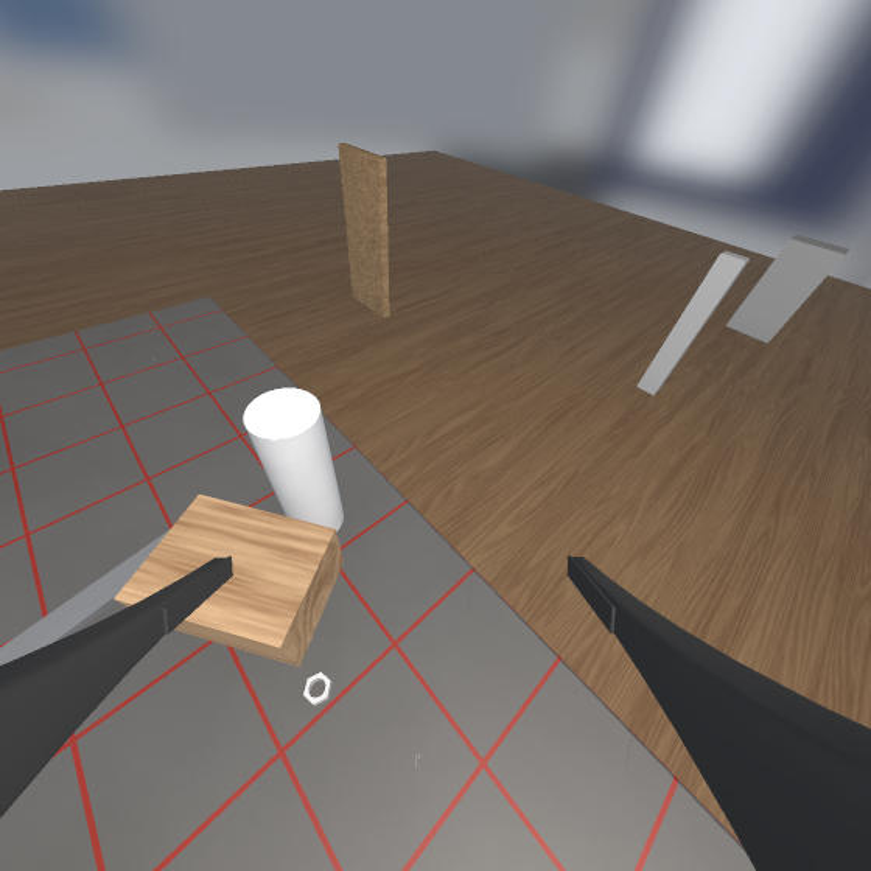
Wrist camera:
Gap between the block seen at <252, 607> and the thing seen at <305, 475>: 5mm
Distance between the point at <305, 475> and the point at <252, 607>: 54mm
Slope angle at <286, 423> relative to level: 0°
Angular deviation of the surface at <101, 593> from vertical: 89°
